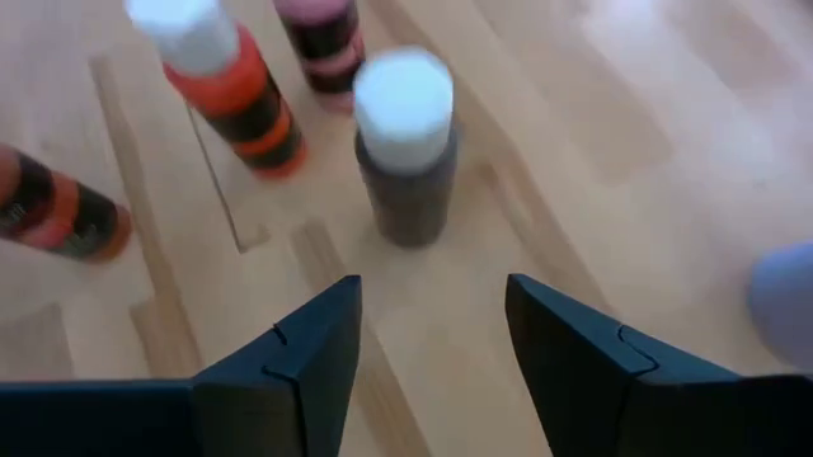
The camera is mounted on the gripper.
Prompt: If the orange bottle seen at (235, 81) rolls and bumps the dark white-capped bottle seen at (407, 146), does the dark white-capped bottle seen at (407, 146) get pushed left or right as the camera sees it?
Response: right

Prompt: In a swap of the orange bottle seen at (235, 81) and the dark white-capped bottle seen at (407, 146), is the dark white-capped bottle seen at (407, 146)'s trip across the image toward the left or right?
Response: left

